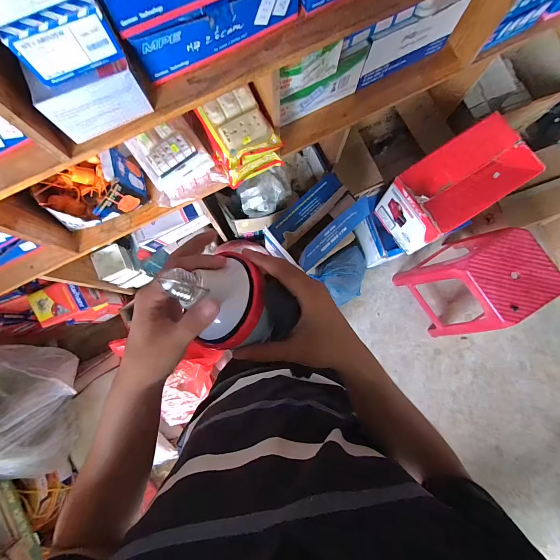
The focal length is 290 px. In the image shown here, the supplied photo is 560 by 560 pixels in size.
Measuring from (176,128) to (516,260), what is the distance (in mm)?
1065

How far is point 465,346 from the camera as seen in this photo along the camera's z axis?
4.398 ft

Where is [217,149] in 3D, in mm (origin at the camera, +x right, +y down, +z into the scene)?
(-145, -297, 662)

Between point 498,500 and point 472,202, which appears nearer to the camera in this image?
point 472,202

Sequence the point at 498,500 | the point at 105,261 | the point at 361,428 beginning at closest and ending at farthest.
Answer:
the point at 361,428 < the point at 105,261 < the point at 498,500

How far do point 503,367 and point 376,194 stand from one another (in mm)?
995

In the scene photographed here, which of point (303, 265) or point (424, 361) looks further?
point (424, 361)

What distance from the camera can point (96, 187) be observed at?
2.286 ft

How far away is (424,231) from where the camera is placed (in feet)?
3.00

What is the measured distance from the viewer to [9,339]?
1.01 m

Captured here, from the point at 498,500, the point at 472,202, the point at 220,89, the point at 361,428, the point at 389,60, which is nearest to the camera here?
the point at 361,428

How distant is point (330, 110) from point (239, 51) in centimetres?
38.9

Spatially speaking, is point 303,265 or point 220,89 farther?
point 303,265

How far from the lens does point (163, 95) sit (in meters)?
0.50

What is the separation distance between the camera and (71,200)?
69.4cm

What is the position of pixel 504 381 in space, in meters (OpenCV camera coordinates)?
(1.009, 0.461, 1.316)

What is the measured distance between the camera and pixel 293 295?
275 millimetres

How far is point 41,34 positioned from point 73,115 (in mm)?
101

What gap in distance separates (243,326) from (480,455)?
1514 millimetres

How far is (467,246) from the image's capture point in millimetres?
1295

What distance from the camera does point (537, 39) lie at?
1029 mm

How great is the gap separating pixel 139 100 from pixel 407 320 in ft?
4.30

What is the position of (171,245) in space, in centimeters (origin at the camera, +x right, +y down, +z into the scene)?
(-37.5, -11.8, 98.7)
